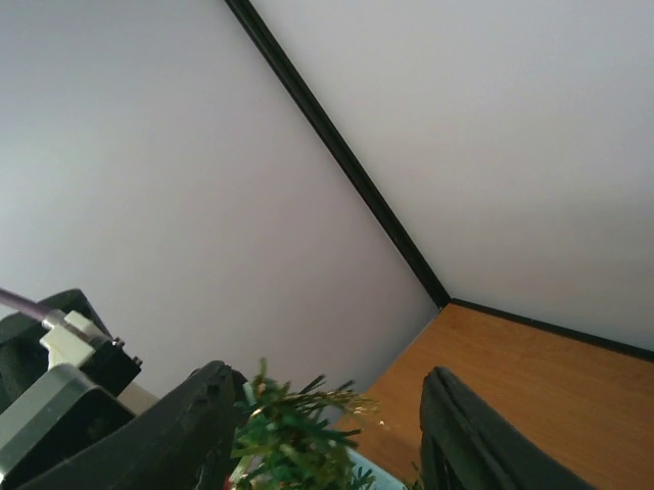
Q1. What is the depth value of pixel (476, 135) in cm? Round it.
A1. 53

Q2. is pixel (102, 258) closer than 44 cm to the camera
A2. No.

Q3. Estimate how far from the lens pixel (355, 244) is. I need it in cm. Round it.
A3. 87

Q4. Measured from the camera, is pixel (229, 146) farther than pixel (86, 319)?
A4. Yes.

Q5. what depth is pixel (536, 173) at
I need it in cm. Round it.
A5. 49

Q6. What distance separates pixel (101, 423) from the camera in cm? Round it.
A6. 16

